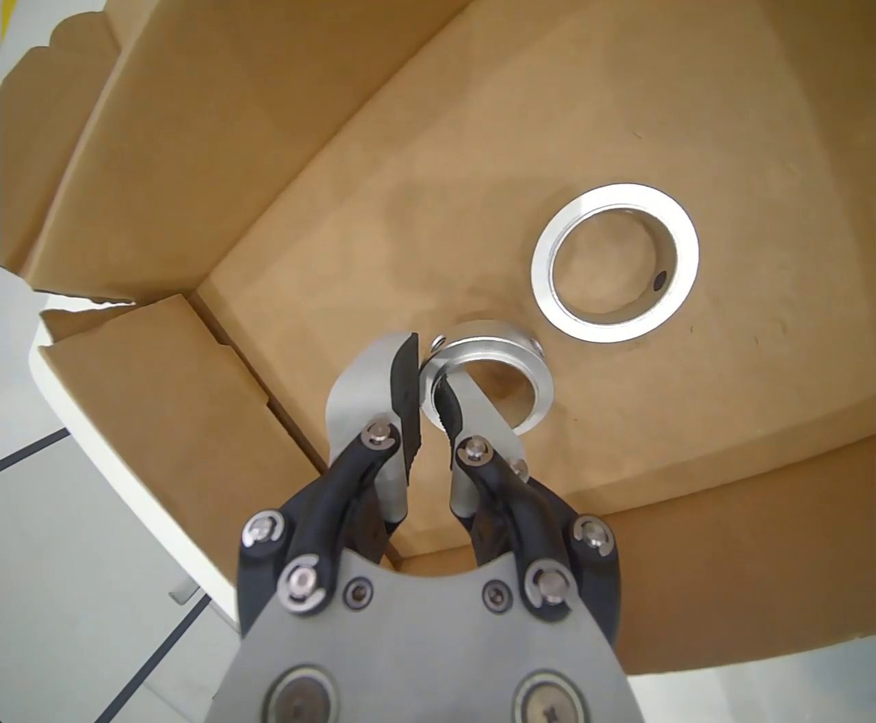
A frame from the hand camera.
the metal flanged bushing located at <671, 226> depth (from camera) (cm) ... 9.4
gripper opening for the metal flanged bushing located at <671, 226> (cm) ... 4.9
